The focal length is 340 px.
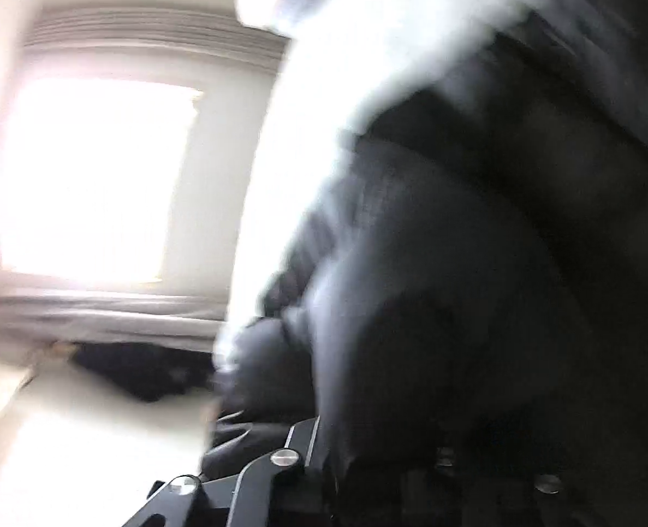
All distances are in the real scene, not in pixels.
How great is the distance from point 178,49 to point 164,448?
8.552 ft

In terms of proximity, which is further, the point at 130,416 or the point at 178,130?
the point at 178,130

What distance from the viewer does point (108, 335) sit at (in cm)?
174.2

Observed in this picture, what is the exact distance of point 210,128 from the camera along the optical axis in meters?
2.187

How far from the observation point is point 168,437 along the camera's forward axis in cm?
157.0

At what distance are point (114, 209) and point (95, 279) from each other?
533 millimetres

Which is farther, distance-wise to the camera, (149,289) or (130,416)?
(149,289)

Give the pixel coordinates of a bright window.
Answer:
[93,175]

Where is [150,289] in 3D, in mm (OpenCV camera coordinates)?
(-1270, 155, 2216)

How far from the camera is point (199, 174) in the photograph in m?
2.219

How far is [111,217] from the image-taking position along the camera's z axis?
2103 mm

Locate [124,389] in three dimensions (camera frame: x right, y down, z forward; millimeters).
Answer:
(-1293, 739, 1746)

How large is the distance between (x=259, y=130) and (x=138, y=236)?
114.9 cm

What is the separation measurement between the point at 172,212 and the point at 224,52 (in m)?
1.203

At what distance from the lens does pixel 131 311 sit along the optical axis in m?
1.871

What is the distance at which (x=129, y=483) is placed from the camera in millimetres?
1147

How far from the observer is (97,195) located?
2038 mm

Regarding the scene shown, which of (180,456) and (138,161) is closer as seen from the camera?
(180,456)
